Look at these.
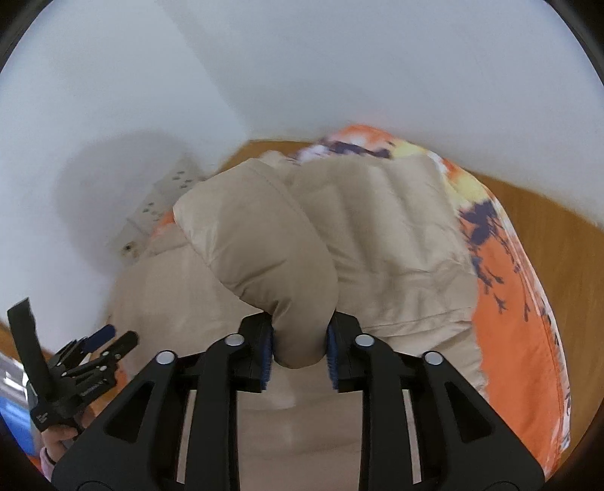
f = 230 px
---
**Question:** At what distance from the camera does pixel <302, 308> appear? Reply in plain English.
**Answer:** From the look of it, pixel <302, 308> is 9.2 centimetres from the camera.

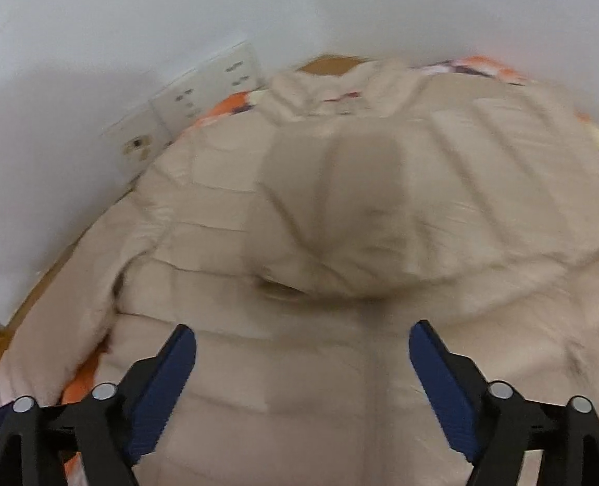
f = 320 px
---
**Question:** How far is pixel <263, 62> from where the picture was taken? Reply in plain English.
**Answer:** The picture puts pixel <263, 62> at a depth of 49.2 centimetres.

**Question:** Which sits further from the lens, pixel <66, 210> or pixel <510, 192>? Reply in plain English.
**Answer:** Between pixel <510, 192> and pixel <66, 210>, the greater distance from the camera belongs to pixel <66, 210>.

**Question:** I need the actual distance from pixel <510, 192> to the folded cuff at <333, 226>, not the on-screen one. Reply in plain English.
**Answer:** The actual distance between pixel <510, 192> and the folded cuff at <333, 226> is close to 14.6 centimetres.

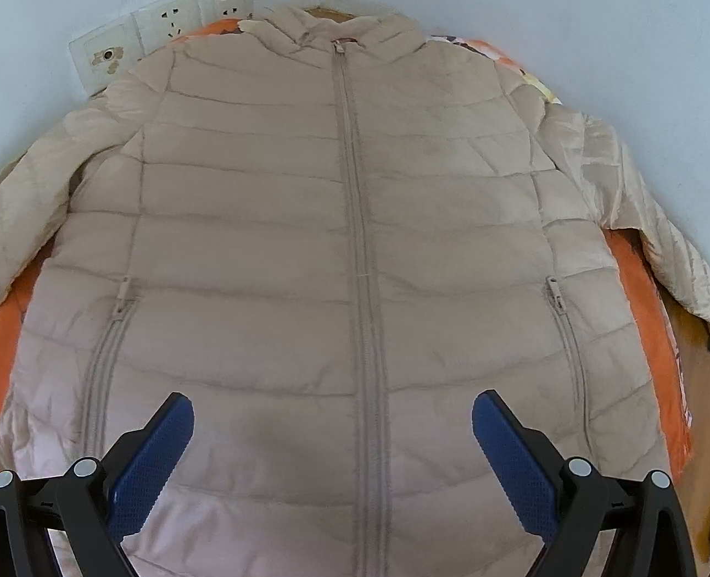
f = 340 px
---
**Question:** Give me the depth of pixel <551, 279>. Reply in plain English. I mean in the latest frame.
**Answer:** Measured from the camera, pixel <551, 279> is 20.3 centimetres away.

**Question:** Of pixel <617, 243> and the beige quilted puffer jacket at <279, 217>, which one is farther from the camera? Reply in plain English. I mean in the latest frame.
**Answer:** Between the beige quilted puffer jacket at <279, 217> and pixel <617, 243>, the object deeper in the scene is pixel <617, 243>.

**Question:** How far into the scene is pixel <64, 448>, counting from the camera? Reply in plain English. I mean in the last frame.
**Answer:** Pixel <64, 448> appears at a camera distance of 11.2 centimetres.

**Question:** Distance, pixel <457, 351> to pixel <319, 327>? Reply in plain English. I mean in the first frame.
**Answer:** The direct distance between pixel <457, 351> and pixel <319, 327> works out to 11.8 centimetres.

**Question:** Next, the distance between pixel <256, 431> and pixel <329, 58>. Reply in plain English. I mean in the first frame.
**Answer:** The direct distance between pixel <256, 431> and pixel <329, 58> works out to 44.5 centimetres.

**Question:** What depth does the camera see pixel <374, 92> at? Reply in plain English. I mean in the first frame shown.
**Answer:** The range from the camera to pixel <374, 92> is 26.0 centimetres.

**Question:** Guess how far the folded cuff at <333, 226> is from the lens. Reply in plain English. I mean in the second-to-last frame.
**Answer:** The distance between the lens and the folded cuff at <333, 226> is 23.9 centimetres.

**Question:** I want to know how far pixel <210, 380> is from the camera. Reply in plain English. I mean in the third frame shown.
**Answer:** Relative to the camera, pixel <210, 380> sits at a depth of 14.5 centimetres.

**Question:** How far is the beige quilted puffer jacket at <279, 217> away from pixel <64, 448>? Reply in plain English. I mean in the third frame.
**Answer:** Taking depth into account, the beige quilted puffer jacket at <279, 217> and pixel <64, 448> are 18.3 centimetres apart.

